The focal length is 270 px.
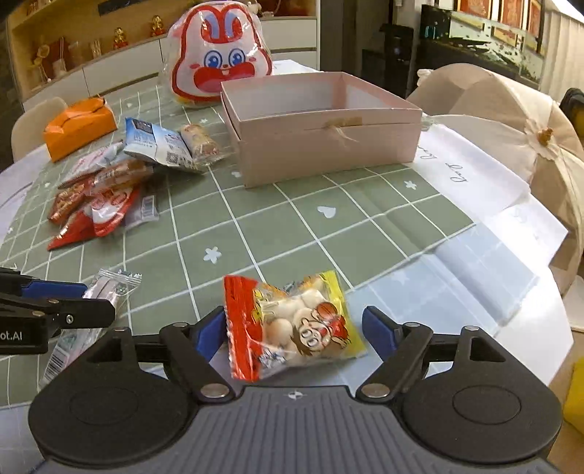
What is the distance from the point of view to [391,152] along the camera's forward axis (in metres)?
0.270

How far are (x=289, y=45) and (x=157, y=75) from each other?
2.310 ft

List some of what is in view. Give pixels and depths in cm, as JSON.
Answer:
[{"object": "rabbit-shaped bag", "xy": [219, 62], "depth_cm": 39.2}, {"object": "cream-covered chair", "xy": [511, 109], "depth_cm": 36.1}, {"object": "open pink box", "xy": [321, 145], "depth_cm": 24.2}, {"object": "orange tissue box", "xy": [79, 127], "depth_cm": 35.7}]

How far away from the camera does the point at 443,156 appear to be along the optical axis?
1.000ft

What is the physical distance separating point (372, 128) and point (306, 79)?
0.193m

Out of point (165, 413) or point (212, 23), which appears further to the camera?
point (212, 23)

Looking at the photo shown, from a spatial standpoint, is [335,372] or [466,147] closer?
[335,372]

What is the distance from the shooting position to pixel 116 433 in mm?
35

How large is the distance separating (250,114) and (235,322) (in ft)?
1.150

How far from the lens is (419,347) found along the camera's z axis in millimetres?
74

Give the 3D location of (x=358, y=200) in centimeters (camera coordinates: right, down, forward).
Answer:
(5.6, -4.0, 23.5)

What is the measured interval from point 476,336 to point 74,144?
2.008ft

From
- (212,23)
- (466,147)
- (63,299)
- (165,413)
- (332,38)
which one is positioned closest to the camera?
(165,413)

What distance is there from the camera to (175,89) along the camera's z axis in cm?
38.9

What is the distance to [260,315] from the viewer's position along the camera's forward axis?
12.4 centimetres

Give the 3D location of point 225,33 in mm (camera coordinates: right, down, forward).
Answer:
(-124, -380, 366)

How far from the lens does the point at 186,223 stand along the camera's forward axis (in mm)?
219

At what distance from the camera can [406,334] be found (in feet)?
0.285
